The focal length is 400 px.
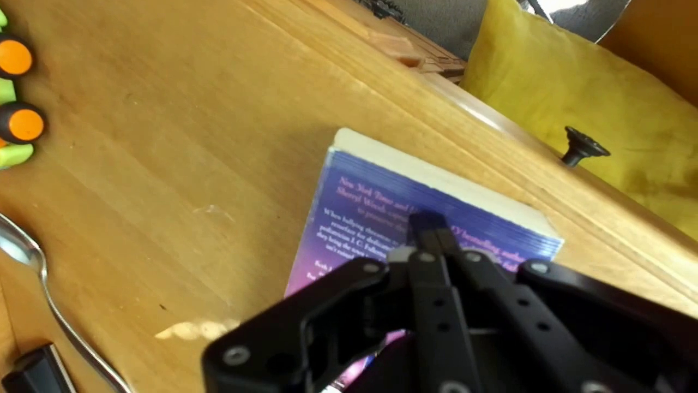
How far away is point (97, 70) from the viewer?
0.253 metres

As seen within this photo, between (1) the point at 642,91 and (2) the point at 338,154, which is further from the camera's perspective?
(1) the point at 642,91

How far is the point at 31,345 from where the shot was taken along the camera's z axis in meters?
0.383

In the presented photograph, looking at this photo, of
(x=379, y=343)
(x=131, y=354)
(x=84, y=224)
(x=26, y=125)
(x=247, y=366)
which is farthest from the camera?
(x=131, y=354)

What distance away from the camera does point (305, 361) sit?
89 mm

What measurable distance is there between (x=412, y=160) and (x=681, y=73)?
352 millimetres

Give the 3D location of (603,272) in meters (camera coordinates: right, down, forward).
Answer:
(0.113, 0.034, 0.180)

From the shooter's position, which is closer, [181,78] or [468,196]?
[468,196]

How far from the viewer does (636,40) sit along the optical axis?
0.382m

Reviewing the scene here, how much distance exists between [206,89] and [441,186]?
0.476 feet

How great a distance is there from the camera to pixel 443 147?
189mm

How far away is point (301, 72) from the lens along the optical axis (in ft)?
0.669

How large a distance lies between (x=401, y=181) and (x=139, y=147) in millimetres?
183

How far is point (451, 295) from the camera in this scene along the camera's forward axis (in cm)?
10.0

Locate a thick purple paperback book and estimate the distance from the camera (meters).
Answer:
(371, 218), 0.181 meters

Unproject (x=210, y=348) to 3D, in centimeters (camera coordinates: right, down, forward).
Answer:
(-3.1, 3.3, 8.8)

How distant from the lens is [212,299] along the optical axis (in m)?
0.277

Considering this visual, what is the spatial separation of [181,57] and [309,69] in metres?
0.081
